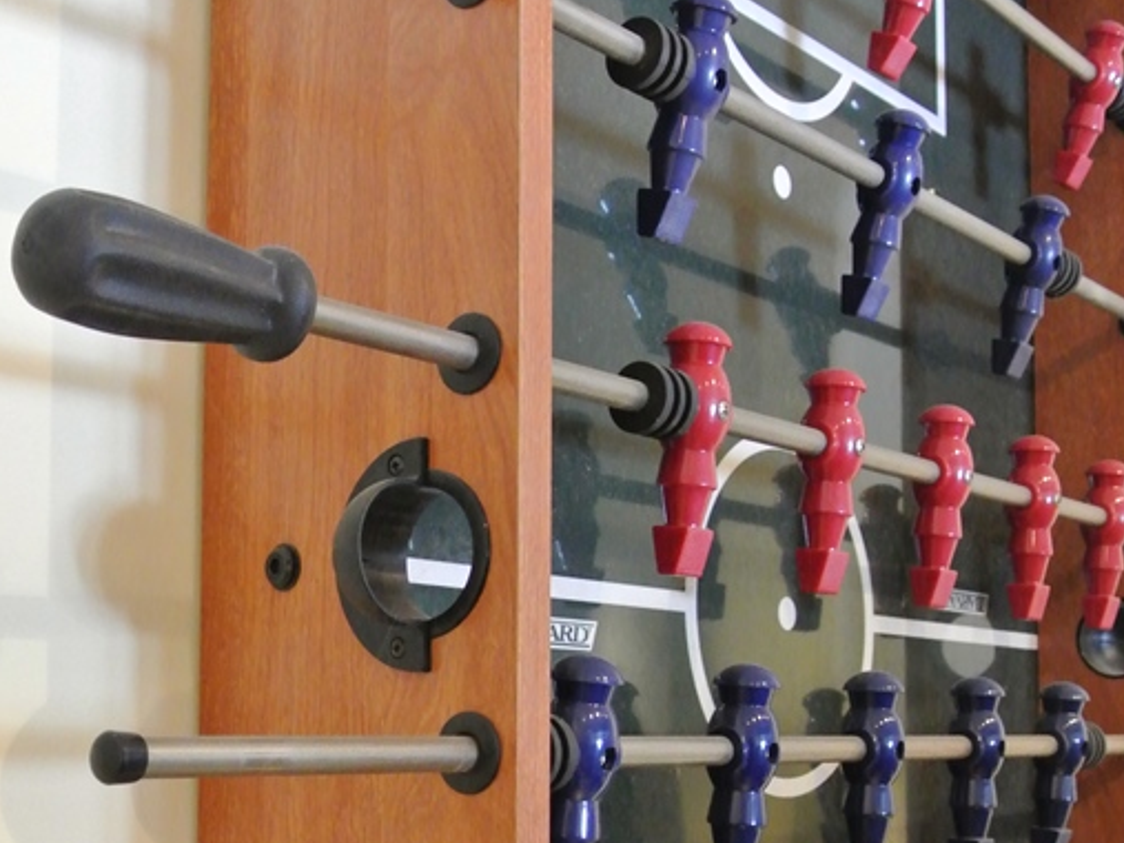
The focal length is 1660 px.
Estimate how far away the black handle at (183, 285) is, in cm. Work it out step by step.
Endpoints: (14, 235), (313, 324)
Actual span ≈ 9.8 cm
Span in the image = √((313 - 14)² + (324 - 235)²) = 312 px
Distance from the camera = focal length × actual span / span in the image = 1660 × 9.8 / 312 = 52.1 cm
